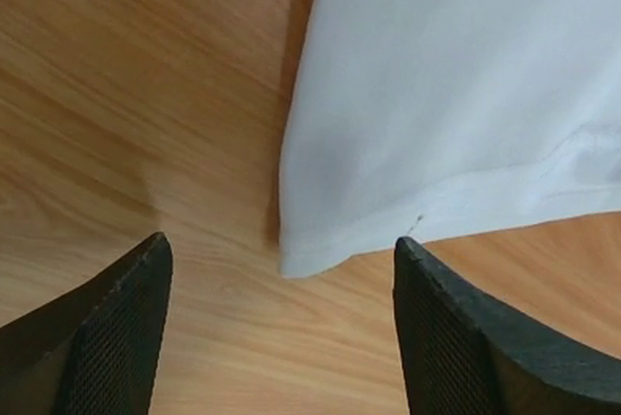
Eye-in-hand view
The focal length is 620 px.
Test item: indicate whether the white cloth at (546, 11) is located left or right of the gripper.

right

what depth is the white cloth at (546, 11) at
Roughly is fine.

0.16 m

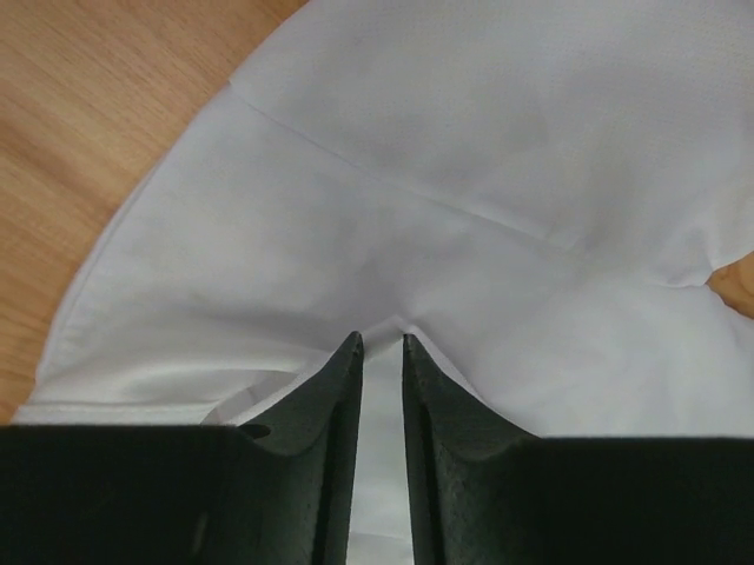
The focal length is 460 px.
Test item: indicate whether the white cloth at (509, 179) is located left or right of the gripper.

right

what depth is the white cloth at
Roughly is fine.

0.16 m

